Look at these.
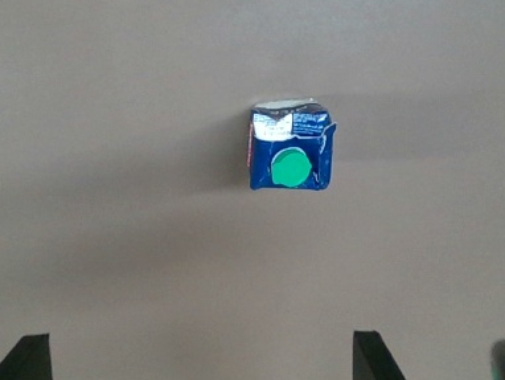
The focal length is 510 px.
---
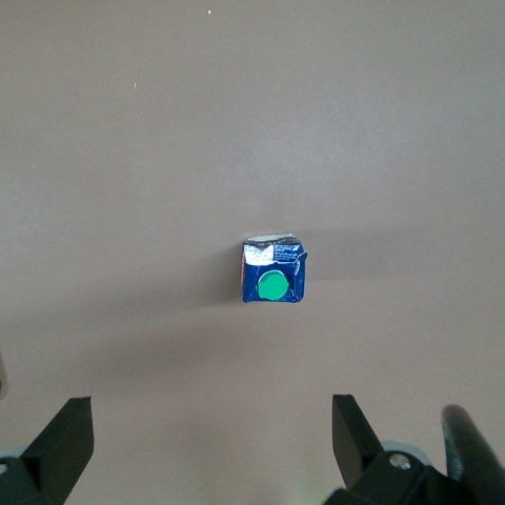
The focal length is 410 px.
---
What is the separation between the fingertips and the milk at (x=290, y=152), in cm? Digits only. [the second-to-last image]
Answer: 27.2
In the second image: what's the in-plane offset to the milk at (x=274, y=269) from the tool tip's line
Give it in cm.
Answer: right by 5.2; up by 0.9
